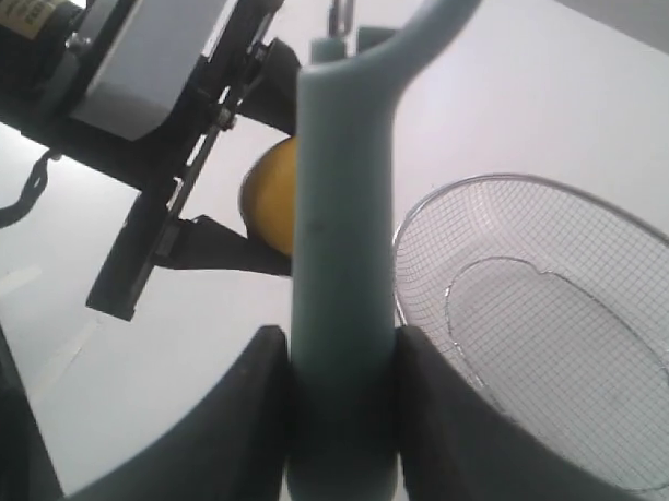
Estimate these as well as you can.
Operator: how far away is the point at (286, 254) from the point at (640, 192)
Use millimetres.
Robot: 417
Operator: how far away is the point at (474, 81) from the camera in this shot
Use millimetres.
Robot: 632
Operator: What distance separates the point at (268, 491) from the camera in millimetres?
Robot: 96
